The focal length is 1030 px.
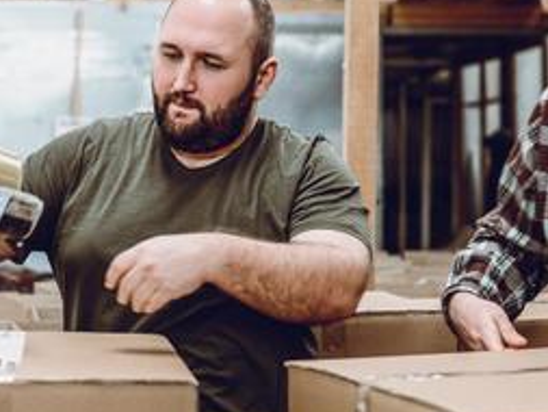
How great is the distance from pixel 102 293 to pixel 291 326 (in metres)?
0.33

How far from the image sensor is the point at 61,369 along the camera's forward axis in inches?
45.0

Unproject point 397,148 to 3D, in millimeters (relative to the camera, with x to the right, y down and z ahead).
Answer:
(1290, -598, 10979)

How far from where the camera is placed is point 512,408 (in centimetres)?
99

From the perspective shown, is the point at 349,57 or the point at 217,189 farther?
the point at 349,57

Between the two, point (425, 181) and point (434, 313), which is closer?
point (434, 313)

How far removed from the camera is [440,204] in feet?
39.1

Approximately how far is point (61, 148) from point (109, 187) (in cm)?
15

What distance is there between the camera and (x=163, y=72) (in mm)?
1796

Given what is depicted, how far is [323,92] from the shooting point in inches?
303

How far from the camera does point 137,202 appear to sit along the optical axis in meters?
1.76

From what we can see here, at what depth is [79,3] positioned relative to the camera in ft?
25.3

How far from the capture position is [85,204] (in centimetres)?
182

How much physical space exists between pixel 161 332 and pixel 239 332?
0.12 meters

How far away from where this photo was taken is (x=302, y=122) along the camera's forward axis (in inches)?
301

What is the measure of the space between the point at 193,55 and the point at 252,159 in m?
0.21

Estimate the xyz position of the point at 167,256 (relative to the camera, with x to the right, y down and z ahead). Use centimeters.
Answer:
(-14, 7, 136)

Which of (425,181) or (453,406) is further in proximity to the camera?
(425,181)

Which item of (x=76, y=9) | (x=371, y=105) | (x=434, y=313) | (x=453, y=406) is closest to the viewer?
(x=453, y=406)

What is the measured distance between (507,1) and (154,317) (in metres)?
5.59

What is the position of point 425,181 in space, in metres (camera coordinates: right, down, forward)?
(1.35, -0.22, 9.31)

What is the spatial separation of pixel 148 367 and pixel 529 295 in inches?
37.4

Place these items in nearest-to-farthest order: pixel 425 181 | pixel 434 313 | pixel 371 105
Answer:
pixel 434 313
pixel 371 105
pixel 425 181
